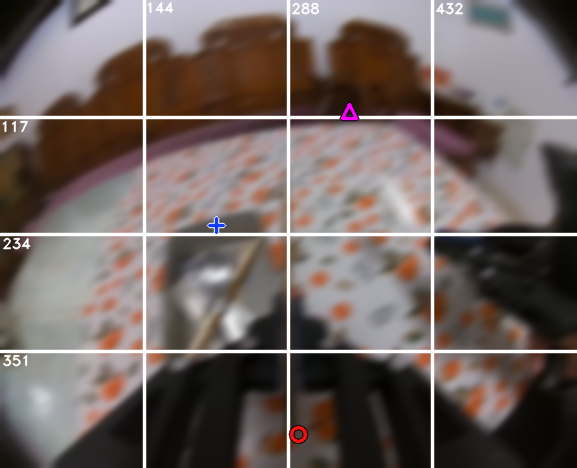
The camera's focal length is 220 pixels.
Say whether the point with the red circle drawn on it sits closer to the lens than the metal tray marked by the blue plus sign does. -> yes
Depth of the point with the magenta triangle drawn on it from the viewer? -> I'd say 77.0 cm.
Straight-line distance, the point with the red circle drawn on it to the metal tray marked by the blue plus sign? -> They're about 25.6 cm apart.
